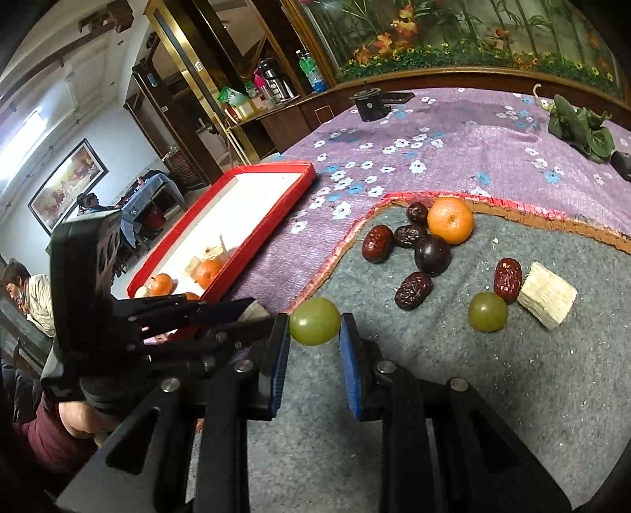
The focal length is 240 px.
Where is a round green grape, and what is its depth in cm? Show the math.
Location: (314, 321)
Edge pixels: (305, 301), (324, 343)
Span in pixels = sqrt((324 - 305)^2 + (343 - 301)^2) = 46 px
True span: about 2.2 cm
Depth = focal length * true span / span in pixels = 240 * 2.2 / 46 = 11.5 cm
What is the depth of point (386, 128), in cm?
37.9
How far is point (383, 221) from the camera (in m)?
0.207
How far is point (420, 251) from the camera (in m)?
0.151
